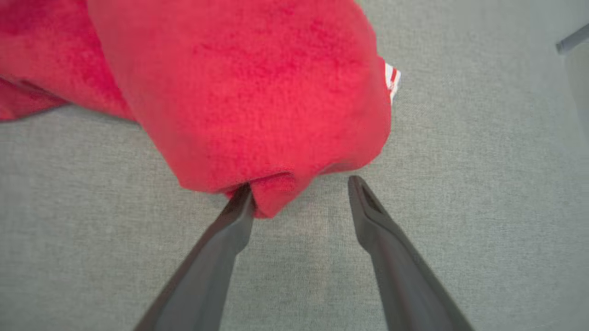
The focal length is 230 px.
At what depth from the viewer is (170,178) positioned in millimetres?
138

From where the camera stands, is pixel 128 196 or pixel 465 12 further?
pixel 465 12

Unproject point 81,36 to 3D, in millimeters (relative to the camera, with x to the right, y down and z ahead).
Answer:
(-114, -69, 114)

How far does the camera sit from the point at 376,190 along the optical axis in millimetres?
158

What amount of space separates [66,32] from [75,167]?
7.6 cm

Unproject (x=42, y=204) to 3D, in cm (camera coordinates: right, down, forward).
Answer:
(-15.0, 2.4, 12.7)

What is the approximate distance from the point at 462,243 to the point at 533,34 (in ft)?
0.867

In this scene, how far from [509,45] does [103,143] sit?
367 mm

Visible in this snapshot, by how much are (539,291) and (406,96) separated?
0.195 m

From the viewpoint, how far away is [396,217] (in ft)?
0.519

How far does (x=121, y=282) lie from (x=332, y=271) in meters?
0.128

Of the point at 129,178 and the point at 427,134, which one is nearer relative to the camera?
the point at 129,178

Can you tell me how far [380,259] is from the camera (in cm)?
7.2

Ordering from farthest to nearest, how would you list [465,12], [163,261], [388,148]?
1. [465,12]
2. [388,148]
3. [163,261]

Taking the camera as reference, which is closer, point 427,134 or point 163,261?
point 163,261

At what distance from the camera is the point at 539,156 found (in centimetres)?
19.4

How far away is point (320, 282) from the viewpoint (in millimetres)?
144

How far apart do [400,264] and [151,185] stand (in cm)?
13.8

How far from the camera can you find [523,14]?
0.244 m

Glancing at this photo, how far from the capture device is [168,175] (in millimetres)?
138

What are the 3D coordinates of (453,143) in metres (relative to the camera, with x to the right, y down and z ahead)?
(0.128, -0.017, 0.178)

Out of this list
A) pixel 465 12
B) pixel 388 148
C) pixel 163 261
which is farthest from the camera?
pixel 465 12

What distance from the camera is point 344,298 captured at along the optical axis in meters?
0.145
